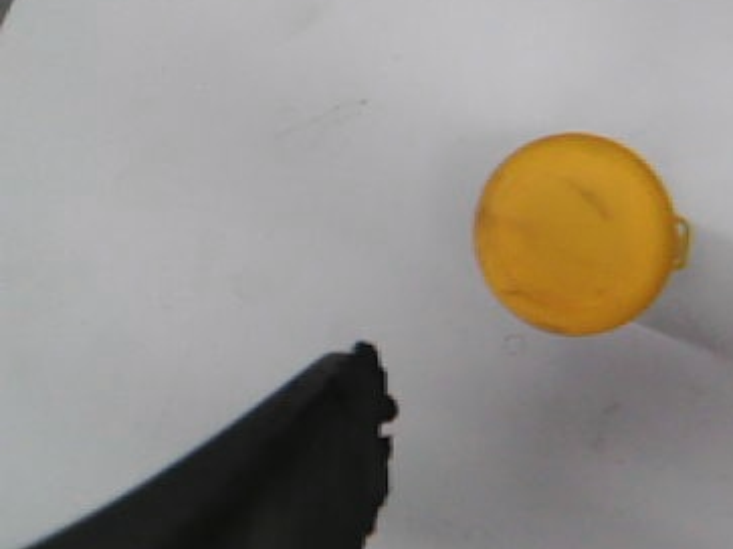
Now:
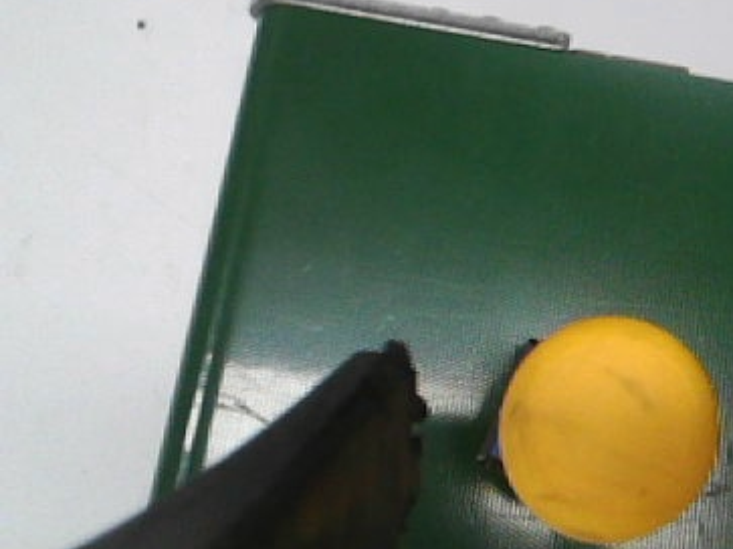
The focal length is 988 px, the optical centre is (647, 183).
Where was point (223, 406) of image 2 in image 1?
out of view
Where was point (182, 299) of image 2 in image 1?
out of view
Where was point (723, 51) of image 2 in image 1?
out of view
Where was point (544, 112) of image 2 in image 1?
out of view
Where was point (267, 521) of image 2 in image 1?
on the gripper
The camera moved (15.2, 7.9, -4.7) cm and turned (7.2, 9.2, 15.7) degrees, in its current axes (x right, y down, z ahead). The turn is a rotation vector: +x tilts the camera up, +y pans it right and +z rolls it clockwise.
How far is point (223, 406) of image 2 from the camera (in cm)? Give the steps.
In image 1: out of view, so can't triangulate
Depth by eye ≈ 22.4 cm
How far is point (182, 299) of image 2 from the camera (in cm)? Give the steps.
In image 1: out of view, so can't triangulate
Depth by eye ≈ 29.0 cm
